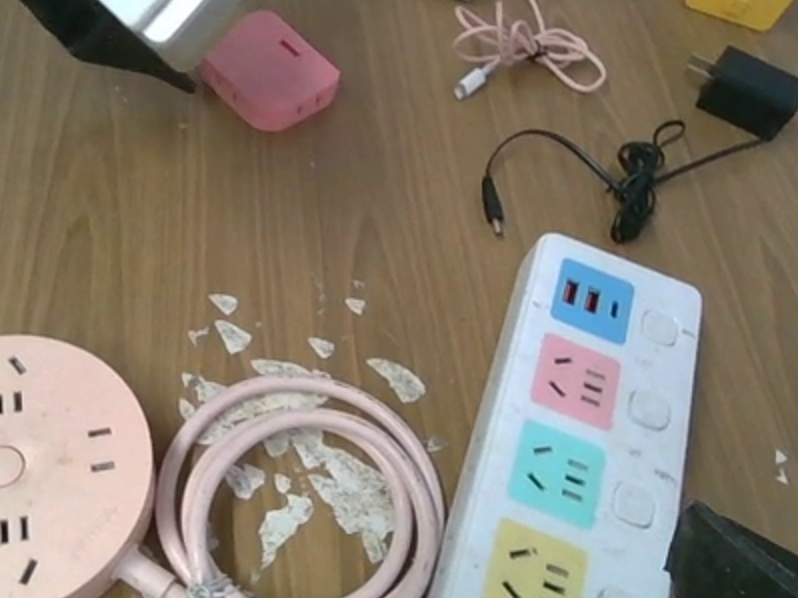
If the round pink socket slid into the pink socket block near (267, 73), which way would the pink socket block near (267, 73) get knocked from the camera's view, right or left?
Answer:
right
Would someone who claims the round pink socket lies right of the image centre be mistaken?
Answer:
yes
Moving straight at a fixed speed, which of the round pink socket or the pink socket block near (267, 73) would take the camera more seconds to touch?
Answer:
the pink socket block
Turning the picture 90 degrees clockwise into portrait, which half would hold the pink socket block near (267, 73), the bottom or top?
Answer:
top
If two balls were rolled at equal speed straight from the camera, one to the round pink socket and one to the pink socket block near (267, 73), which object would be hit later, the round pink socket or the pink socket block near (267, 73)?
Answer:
the pink socket block
